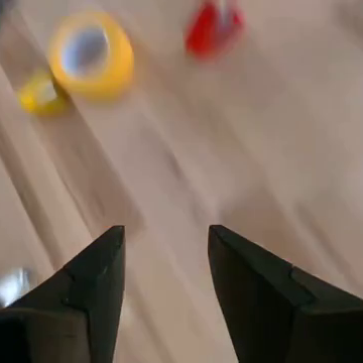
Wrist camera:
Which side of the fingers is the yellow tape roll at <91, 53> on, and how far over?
Left by 51 mm
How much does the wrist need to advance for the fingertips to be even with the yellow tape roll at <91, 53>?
190 mm
